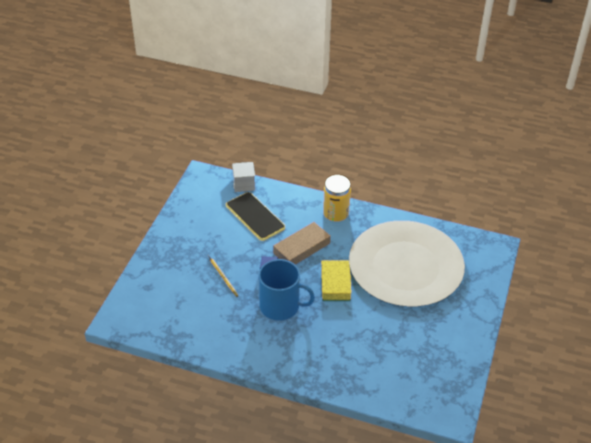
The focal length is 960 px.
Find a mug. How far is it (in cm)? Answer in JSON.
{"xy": [281, 299], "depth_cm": 206.6}
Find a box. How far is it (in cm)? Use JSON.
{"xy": [302, 244], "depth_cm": 224.2}
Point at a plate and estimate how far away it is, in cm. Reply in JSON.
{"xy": [406, 263], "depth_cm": 223.6}
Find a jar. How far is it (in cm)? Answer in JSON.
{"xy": [336, 198], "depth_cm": 227.4}
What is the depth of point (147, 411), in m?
2.715
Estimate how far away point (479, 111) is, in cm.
368.0
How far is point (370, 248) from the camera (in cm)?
226.1
